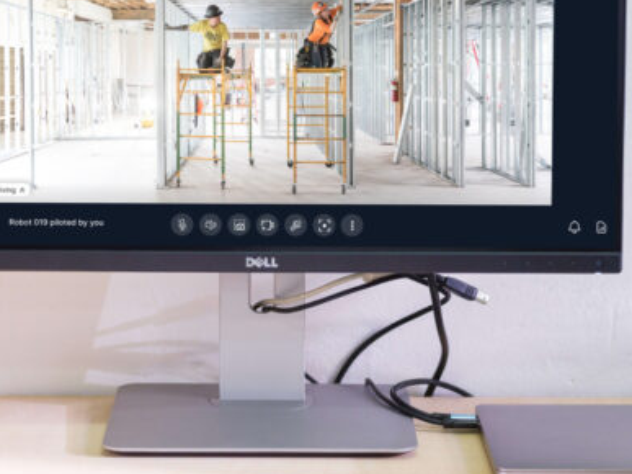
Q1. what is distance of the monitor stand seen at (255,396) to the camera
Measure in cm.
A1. about 133.8 cm

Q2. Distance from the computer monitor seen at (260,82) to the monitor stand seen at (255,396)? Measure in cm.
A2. about 25.9 cm

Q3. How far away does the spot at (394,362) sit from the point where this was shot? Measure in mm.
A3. about 1434 mm

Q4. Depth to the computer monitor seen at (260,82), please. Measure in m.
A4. about 1.257 m

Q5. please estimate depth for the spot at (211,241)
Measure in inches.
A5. about 50.4 in

